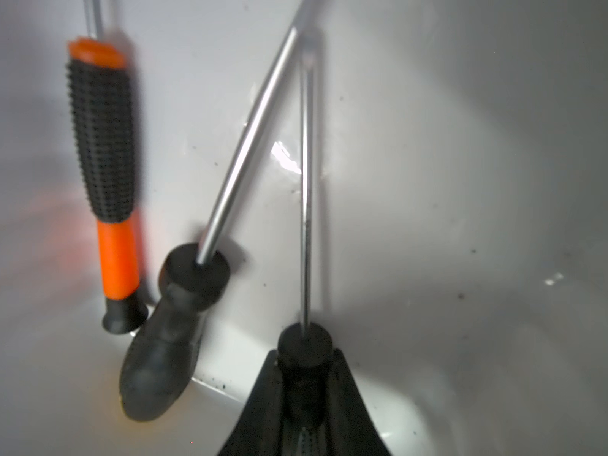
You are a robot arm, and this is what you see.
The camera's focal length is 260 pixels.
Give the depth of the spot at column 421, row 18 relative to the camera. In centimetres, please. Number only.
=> 6.2
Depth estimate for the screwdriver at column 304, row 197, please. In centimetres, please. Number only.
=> 7.8
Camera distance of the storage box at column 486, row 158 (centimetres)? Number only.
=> 7.1
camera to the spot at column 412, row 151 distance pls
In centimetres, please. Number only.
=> 7.2
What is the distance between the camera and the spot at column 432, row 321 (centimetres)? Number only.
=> 9.4
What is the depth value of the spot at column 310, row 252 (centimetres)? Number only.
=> 8.3
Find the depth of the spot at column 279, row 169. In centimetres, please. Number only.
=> 7.9
